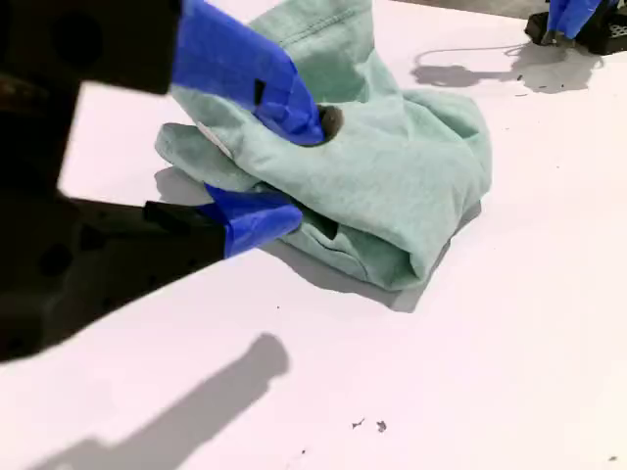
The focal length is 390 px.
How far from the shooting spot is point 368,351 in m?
0.111
